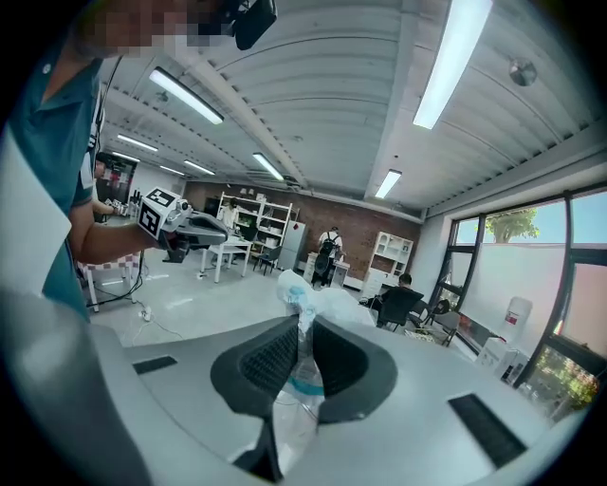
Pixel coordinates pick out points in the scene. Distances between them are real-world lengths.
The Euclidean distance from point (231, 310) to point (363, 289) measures 3.88m.
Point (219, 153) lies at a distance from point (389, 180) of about 5.27m.
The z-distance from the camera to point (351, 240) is 5.19m.
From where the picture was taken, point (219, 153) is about 4.06m away.
